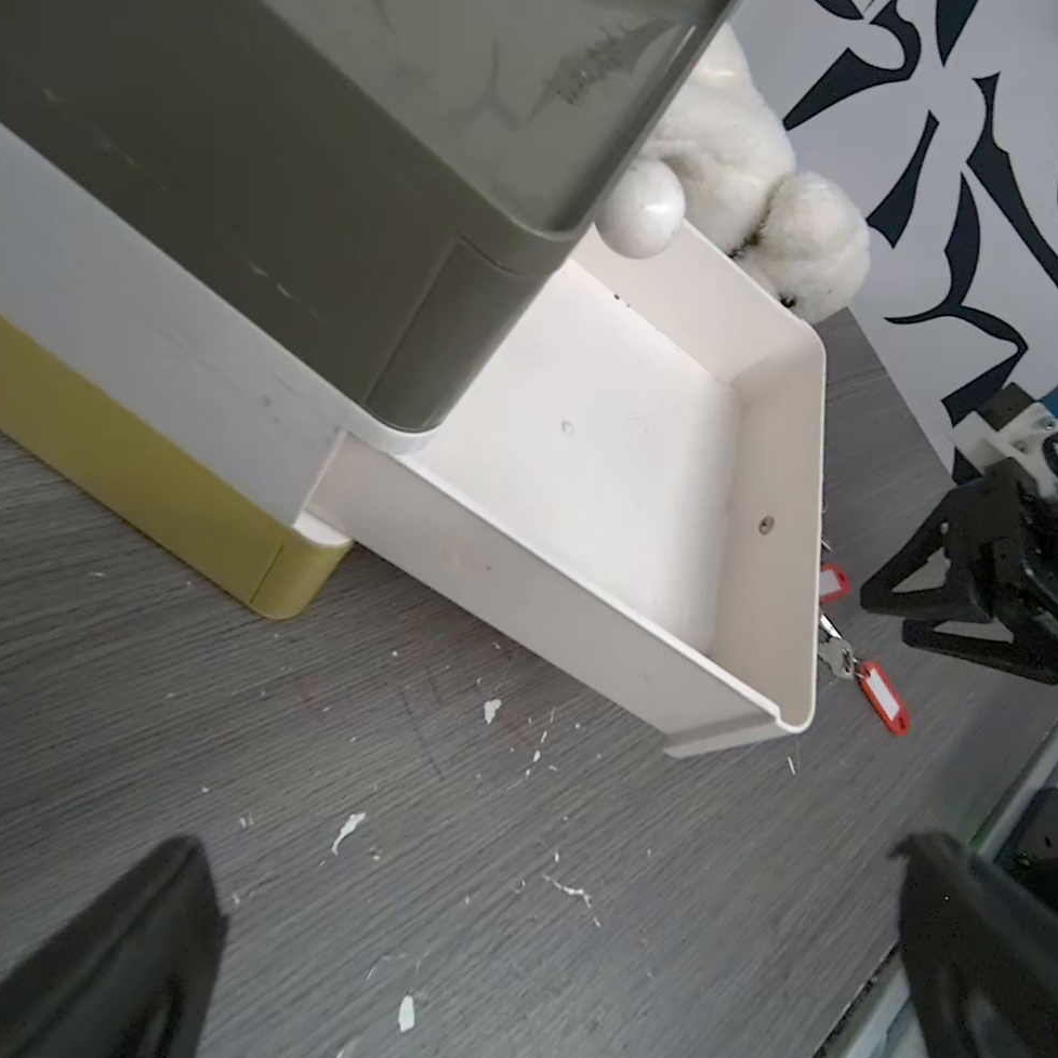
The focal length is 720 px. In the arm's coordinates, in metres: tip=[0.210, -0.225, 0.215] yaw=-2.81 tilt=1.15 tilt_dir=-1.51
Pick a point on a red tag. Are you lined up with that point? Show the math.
Red tag: pixel (875, 685)
Going straight down, the gripper lands at: (234, 956)
Error right in the picture ≈ 0.358 m
Error up in the picture ≈ 0.144 m
Picture right, in the arm's axes = (cos(yaw), sin(yaw)) = (cos(-2.81), sin(-2.81)) = (-0.946, -0.326)
Picture up, in the arm's axes = (-sin(yaw), cos(yaw)) = (0.326, -0.946)
Move = error right × picture right + error up × picture up = 0.358 × (-0.946, -0.326) + 0.144 × (0.326, -0.946) = (-0.292, -0.253) m
Goal = tip + move = (0.210, -0.225) + (-0.292, -0.253) = (-0.082, -0.478) m
Length of the move = √((-0.292)² + (-0.253)²) = 0.386 m
Lined up (within 0.02 m)? 0.386 ≥ 0.02, so no
